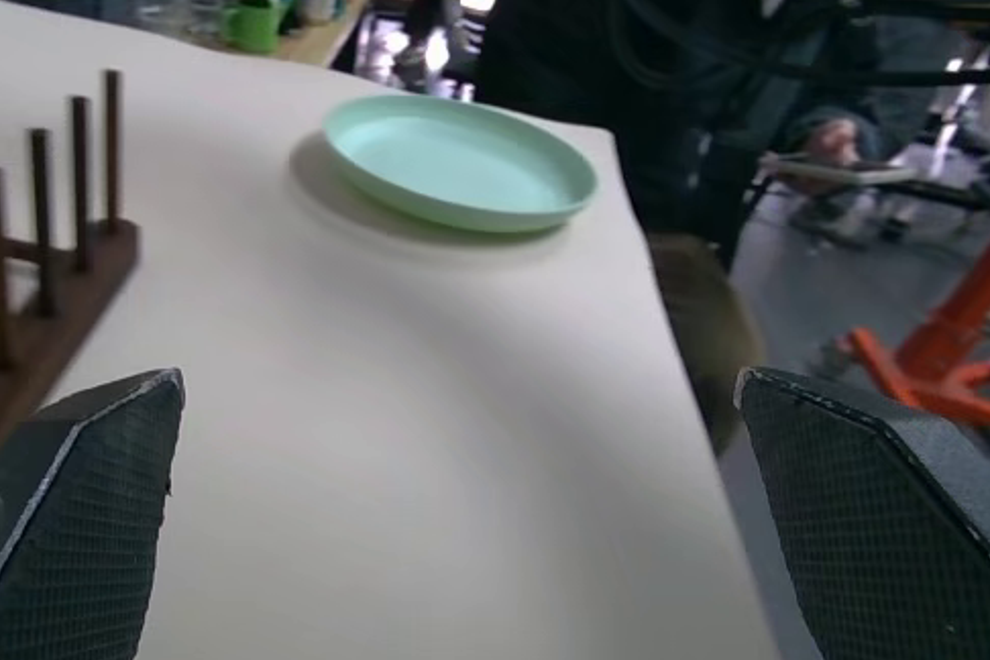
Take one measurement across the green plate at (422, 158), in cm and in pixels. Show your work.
Real size ≈ 19.0 cm
Endpoints: (324, 137), (591, 195)
Apparent size = √((591 - 324)² + (195 - 137)²) = 273 px
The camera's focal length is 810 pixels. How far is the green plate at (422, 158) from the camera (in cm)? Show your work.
Distance from the camera = focal length · real size / apparent size = 810 · 19.0 / 273 = 56.4 cm
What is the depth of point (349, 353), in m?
0.374
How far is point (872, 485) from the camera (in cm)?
7.6
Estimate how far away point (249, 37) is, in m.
1.183
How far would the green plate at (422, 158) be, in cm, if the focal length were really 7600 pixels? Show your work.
Distance from the camera = focal length · real size / apparent size = 7600 · 19.0 / 273 = 528.9 cm
